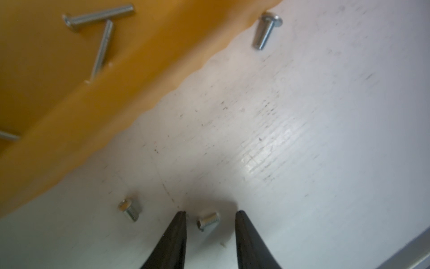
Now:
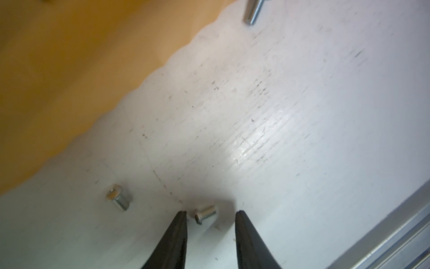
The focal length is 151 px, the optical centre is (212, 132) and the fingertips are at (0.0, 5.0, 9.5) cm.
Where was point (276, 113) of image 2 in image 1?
[284, 133]
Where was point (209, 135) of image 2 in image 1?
[217, 152]
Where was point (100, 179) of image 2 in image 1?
[113, 190]
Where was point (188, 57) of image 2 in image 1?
[200, 79]
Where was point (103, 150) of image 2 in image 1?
[118, 164]
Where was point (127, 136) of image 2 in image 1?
[140, 150]
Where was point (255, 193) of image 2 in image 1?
[261, 211]
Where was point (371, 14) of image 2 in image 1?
[382, 37]
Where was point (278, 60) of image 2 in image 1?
[286, 82]
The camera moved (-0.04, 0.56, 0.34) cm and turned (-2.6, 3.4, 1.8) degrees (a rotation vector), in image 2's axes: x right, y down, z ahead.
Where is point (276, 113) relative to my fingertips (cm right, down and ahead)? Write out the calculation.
Same point in image 1: (284, 133)
Lens distortion: small, but non-square pixels can throw off triangulation
Depth by eye: about 9.1 cm
Right of the camera = (x - centre x) * depth / focal length = (276 - 212) * 9.1 / 151 = 3.9 cm
Down from the camera = (y - centre y) * depth / focal length = (113 - 132) * 9.1 / 151 = -1.1 cm
From the fingertips = (right, down, depth) - fingertips = (3.9, -1.1, 9.1) - (0.0, 5.0, 9.5) = (3.9, -6.1, -0.4) cm
Is that point where the fingertips would close? no
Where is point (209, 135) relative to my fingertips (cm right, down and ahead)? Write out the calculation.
Same point in image 1: (217, 152)
Lens distortion: small, but non-square pixels can throw off triangulation
Depth by eye: about 8.8 cm
Right of the camera = (x - centre x) * depth / focal length = (209 - 212) * 8.8 / 151 = -0.2 cm
Down from the camera = (y - centre y) * depth / focal length = (135 - 132) * 8.8 / 151 = 0.2 cm
From the fingertips = (right, down, depth) - fingertips = (-0.2, 0.2, 8.8) - (0.0, 5.0, 9.5) = (-0.2, -4.8, -0.7) cm
Is that point where the fingertips would close? no
